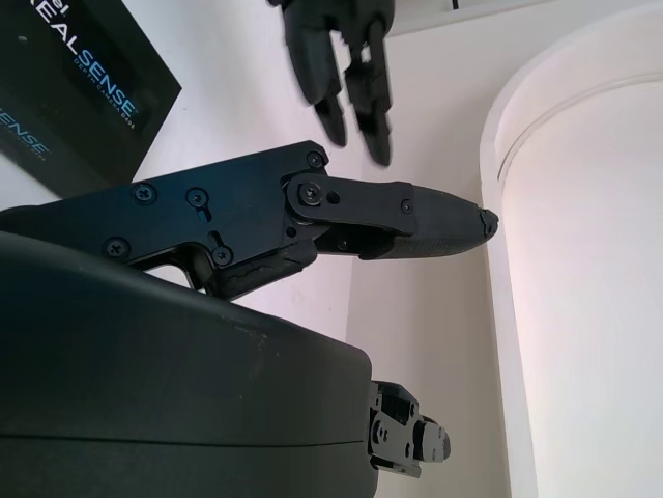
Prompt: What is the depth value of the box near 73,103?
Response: 18.8 cm

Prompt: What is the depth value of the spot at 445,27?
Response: 132.7 cm

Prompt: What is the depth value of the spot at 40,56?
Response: 17.5 cm

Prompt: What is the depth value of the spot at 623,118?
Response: 97.8 cm

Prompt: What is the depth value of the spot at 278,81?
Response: 49.8 cm

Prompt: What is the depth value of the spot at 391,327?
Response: 94.7 cm

